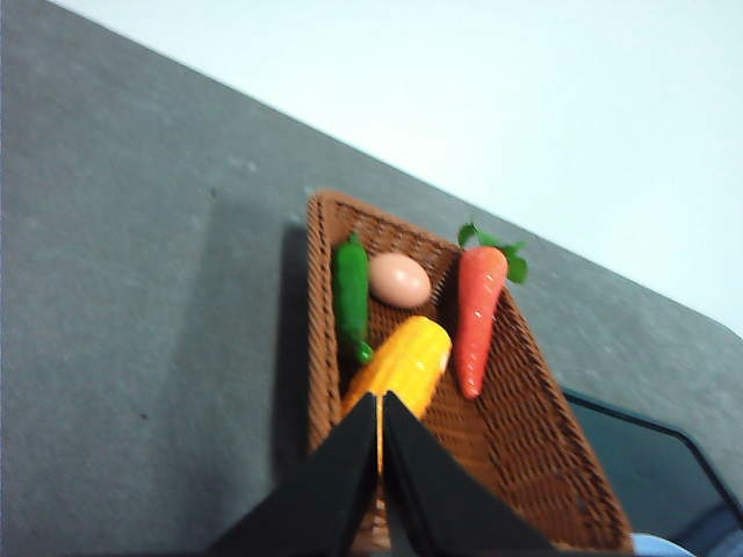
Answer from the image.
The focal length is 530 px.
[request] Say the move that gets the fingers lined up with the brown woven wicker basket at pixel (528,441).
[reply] Right: 100 millimeters, down: 158 millimeters.
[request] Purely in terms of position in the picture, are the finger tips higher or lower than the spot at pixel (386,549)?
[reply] Higher.
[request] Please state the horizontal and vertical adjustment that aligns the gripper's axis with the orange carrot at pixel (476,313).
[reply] Right: 77 millimeters, down: 105 millimeters.
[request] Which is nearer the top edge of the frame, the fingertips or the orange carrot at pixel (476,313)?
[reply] The orange carrot at pixel (476,313).
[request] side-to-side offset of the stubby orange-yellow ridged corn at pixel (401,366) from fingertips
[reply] Right: 11 millimeters.
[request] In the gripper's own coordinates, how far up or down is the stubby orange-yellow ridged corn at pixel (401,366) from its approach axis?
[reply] Down: 87 millimeters.
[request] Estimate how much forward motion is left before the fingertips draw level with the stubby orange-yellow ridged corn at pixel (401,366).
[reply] ~170 millimeters.
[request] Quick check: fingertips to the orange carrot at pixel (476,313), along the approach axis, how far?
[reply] ~284 millimeters.
